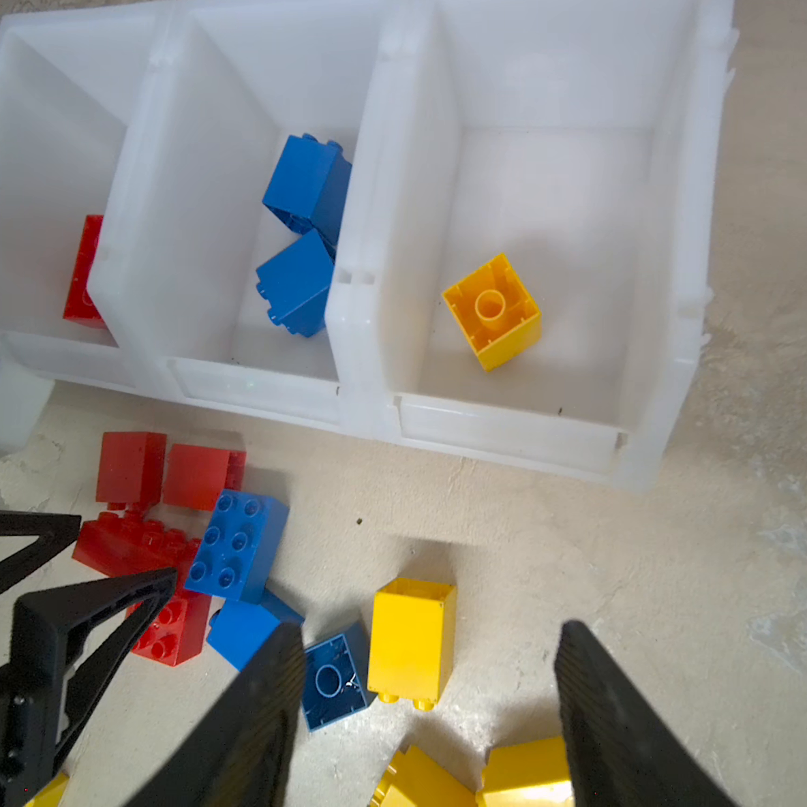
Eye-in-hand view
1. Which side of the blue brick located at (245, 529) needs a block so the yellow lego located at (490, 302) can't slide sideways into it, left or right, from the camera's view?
right
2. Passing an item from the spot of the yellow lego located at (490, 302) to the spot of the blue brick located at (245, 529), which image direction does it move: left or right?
left
